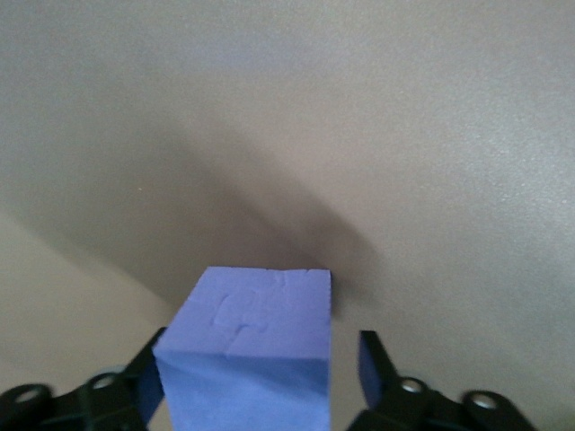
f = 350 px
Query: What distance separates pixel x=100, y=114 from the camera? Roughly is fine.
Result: 154 mm
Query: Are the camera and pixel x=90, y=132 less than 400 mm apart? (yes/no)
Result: yes
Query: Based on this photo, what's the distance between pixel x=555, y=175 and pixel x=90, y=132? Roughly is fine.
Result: 199 mm
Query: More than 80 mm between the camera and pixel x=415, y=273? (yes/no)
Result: yes
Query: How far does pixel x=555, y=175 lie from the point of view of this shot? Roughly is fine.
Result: 136 mm
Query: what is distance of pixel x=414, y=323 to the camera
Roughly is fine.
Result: 170 mm
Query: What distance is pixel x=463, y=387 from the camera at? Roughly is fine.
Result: 179 mm
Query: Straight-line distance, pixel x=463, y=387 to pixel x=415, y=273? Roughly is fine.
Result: 73 mm
